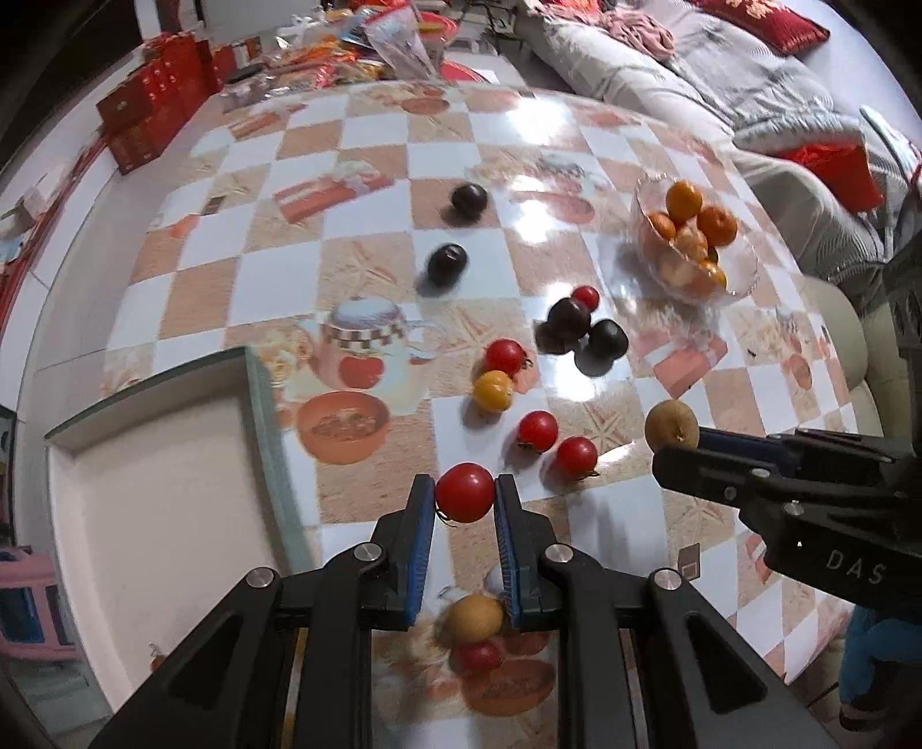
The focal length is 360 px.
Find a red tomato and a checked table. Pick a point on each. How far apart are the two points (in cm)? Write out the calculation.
Red tomato: pixel (464, 493), depth ~ 11.2 cm
Checked table: pixel (369, 242), depth ~ 22.5 cm
Gap across the image ~ 15.2 cm
Depth gap = 22.5 - 11.2 = 11.3 cm
Straight-line distance = sqrt(gap across the image**2 + depth gap**2) = sqrt(15.2**2 + 11.3**2) = 18.9 cm
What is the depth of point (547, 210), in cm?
25.7
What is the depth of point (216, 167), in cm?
24.2
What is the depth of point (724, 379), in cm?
22.5
